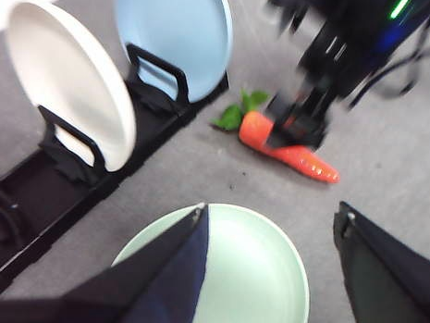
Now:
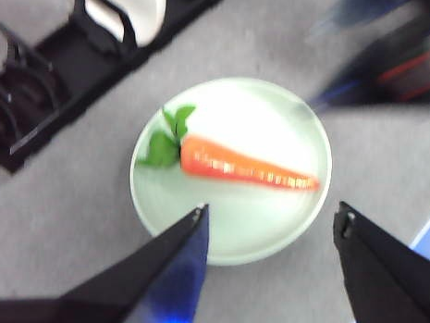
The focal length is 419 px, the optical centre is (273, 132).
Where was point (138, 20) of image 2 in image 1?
[108, 148]
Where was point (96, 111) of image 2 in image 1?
[62, 245]
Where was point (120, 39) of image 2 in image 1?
[91, 165]
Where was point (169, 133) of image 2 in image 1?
hidden
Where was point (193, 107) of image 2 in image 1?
hidden
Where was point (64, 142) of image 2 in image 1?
[26, 282]
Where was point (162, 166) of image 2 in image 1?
hidden
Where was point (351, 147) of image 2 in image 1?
[331, 269]
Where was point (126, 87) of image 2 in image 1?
[95, 216]
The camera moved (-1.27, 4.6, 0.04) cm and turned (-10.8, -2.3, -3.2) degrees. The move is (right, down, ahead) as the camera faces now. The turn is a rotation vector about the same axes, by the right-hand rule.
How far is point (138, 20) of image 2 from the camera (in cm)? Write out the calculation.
Match in image 1: (108, 148)
Lens distortion: small
With the camera's turn undone = (108, 148) rotated by (10.8, 2.3, 3.2) degrees = (127, 60)
Parallax in y = 60 - 20 = 40 px
Pixels from centre = 60 - 132 = -72 px
Depth = (focal length * move down - pixels from centre * move ahead) / parallax = (419 * 4.6 - (-72) * 0.04) / 40 = (1927.4 - (-2.88)) / 40 = 1930.28 / 40 = 48.3 cm
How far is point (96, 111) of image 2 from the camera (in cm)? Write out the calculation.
Match in image 1: (62, 245)
Lens distortion: small
With the camera's turn undone = (62, 245) rotated by (10.8, 2.3, 3.2) degrees = (85, 151)
Parallax in y = 151 - 111 = 40 px
Pixels from centre = 151 - 132 = 19 px
Depth = (focal length * move down - pixels from centre * move ahead) / parallax = (419 * 4.6 - 19 * 0.04) / 40 = (1927.4 - 0.76) / 40 = 1926.64 / 40 = 48.2 cm
